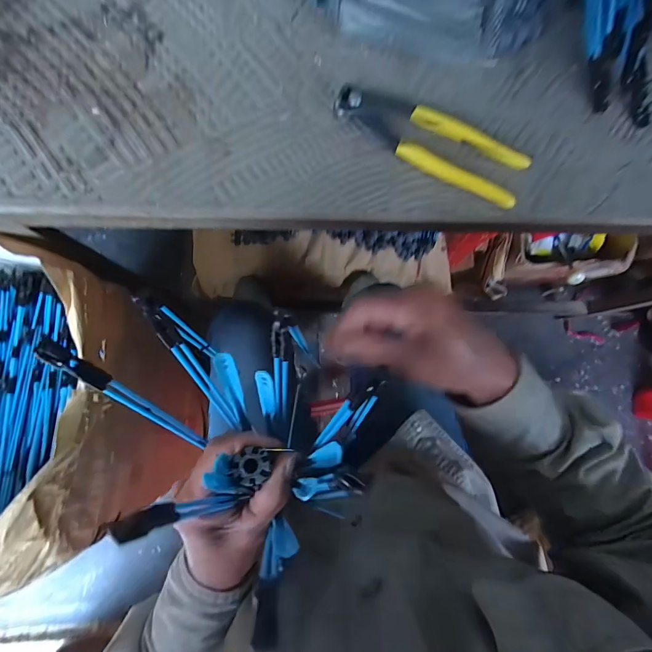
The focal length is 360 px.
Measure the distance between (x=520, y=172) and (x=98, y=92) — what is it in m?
0.352

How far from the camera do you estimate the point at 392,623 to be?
0.181m

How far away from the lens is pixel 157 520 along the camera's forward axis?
0.422 ft

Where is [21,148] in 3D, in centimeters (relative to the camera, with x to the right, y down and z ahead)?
(-23.1, -13.5, 27.5)

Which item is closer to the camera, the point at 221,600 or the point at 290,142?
the point at 221,600

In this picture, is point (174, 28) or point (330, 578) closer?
point (330, 578)

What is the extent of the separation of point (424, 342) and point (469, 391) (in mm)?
51

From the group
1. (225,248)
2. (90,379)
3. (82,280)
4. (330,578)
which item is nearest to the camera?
(90,379)

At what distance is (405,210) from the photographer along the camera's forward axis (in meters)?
0.299

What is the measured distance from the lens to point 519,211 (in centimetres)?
30.9

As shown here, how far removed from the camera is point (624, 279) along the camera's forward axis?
1.014m

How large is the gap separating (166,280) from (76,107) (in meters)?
0.711

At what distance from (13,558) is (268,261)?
0.652 meters

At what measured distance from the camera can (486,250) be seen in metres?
0.937

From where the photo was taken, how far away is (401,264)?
902 millimetres

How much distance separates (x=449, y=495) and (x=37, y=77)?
20.63 inches

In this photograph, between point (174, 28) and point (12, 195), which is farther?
point (174, 28)

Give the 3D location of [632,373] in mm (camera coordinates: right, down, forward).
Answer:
(894, 137, 1056)

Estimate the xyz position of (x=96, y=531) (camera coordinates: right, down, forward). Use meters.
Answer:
(-0.302, 0.270, 0.477)

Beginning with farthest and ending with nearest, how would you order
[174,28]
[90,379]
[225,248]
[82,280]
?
1. [225,248]
2. [82,280]
3. [174,28]
4. [90,379]

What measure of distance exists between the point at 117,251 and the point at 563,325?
1258 mm

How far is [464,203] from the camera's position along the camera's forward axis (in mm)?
304

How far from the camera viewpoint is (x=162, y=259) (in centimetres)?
94.0
